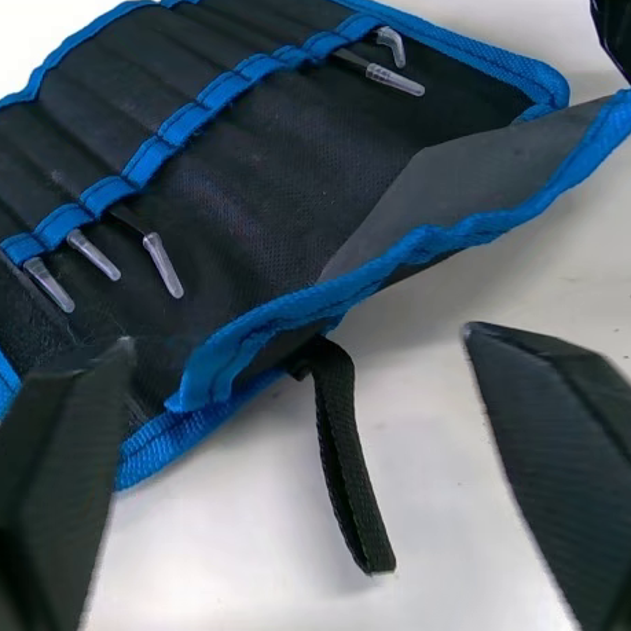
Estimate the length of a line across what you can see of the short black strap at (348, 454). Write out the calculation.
True size ≈ 5.7 cm
Edges: (315, 342), (383, 573)
Apparent size = √((383 - 315)² + (573 - 342)²) = 241 px
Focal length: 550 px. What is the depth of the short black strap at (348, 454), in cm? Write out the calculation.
Depth = focal length × true size / apparent size = 550 × 5.7 / 241 = 13.0 cm
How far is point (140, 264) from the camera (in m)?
0.173
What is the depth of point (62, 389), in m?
0.072
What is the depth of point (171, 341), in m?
0.155
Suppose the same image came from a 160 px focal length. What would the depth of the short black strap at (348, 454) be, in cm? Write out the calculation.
Depth = focal length × true size / apparent size = 160 × 5.7 / 241 = 3.8 cm
